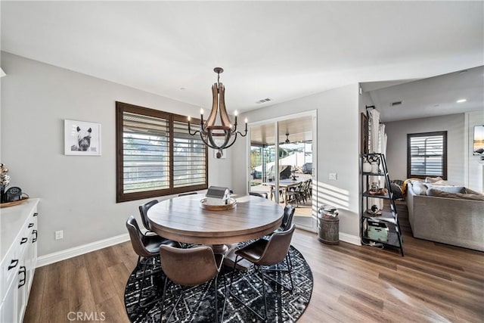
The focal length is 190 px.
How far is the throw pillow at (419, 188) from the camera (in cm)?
376.6
